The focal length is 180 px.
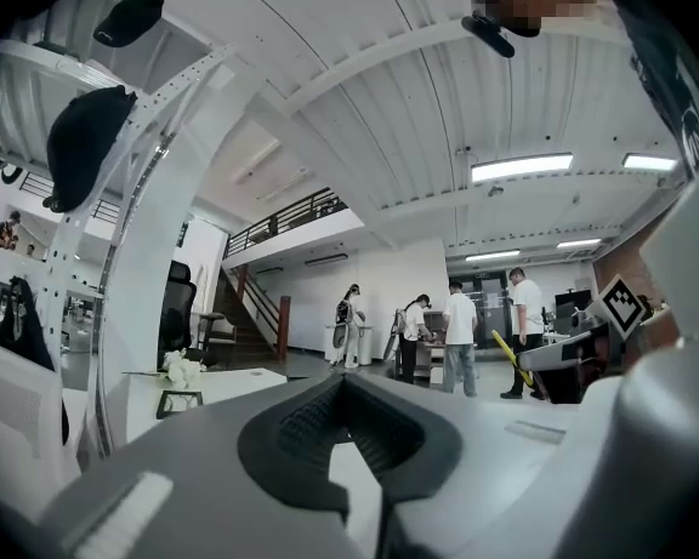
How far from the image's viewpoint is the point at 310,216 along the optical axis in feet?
13.12

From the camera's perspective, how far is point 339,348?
3232 millimetres

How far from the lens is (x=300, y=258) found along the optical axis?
16.046ft

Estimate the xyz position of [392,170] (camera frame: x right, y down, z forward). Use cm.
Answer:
(55.1, -139.1, 211.3)

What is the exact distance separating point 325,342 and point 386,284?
1.98m

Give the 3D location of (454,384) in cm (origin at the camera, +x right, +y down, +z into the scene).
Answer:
(141.3, 140.1, 204.8)

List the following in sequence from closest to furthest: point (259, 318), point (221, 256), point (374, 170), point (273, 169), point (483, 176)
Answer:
point (483, 176) < point (374, 170) < point (221, 256) < point (259, 318) < point (273, 169)

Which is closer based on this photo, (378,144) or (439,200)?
(378,144)

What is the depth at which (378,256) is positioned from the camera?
4.13 meters

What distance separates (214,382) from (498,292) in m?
6.56

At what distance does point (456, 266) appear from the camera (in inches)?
185.21

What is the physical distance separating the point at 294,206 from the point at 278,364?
362.7cm

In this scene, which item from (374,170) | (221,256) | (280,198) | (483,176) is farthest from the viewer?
(280,198)

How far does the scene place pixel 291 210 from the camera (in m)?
4.47

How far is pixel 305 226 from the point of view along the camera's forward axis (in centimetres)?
361.3

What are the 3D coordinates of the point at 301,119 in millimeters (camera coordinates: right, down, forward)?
(-446, -1545, 1405)

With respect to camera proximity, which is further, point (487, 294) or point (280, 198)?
point (280, 198)

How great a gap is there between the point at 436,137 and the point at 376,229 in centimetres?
168.4

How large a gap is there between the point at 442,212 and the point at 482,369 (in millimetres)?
3443

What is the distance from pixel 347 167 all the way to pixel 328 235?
1.37 m

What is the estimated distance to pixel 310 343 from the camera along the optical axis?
4403 mm

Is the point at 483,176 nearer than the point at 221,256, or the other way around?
the point at 483,176

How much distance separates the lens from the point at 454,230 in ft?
11.23
